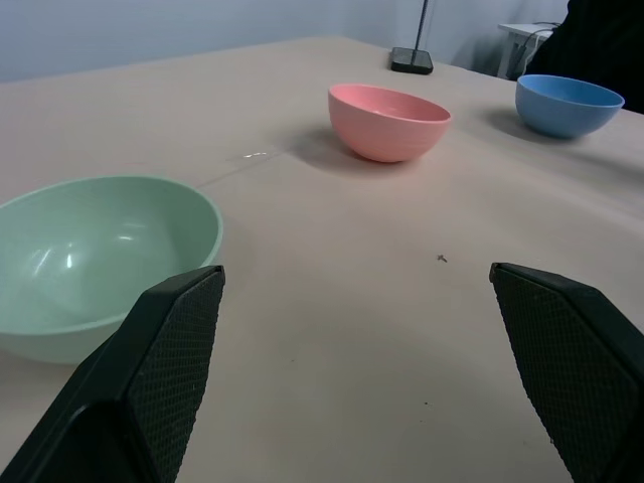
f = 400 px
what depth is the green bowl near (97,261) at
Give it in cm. Approximately 26.0 cm.
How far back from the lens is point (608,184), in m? Approximately 0.427 m.
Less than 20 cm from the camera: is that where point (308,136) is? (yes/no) No.
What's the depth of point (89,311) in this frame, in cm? Approximately 23.1 cm.
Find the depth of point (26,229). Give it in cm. Approximately 23.9 cm.
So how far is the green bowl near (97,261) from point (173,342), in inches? Approximately 8.9 in.
